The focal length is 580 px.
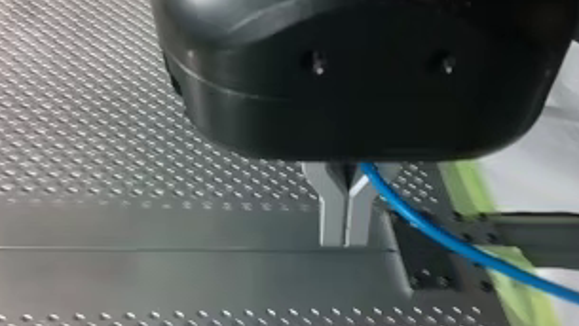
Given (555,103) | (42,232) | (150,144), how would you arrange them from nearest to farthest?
(42,232) < (150,144) < (555,103)

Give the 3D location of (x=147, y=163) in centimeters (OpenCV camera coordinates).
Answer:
(-14.9, 0.1, 60.9)

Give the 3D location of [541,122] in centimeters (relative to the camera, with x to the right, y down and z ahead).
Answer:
(34.9, -5.6, 79.8)

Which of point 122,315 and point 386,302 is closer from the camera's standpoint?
point 122,315

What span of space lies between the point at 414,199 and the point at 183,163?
25.6 cm

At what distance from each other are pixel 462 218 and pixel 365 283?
153 mm

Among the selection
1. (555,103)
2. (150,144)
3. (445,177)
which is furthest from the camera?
(555,103)

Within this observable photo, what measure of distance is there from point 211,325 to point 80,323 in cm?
10.6

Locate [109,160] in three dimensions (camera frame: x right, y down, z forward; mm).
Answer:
(-186, -3, 603)

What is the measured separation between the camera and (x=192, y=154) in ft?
2.064

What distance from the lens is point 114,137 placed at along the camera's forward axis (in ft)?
2.062

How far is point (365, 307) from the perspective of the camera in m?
0.525

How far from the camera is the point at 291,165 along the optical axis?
25.33 inches

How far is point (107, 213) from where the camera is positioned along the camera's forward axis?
1.820 feet

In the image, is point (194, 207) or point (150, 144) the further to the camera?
point (150, 144)

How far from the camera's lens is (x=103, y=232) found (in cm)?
53.8

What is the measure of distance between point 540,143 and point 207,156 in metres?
0.438

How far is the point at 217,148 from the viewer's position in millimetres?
642

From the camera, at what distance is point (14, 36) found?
721 millimetres

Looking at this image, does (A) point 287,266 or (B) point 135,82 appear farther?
(B) point 135,82

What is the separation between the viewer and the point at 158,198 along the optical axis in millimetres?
578

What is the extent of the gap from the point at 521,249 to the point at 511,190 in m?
0.088

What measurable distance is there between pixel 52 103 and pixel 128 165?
125mm
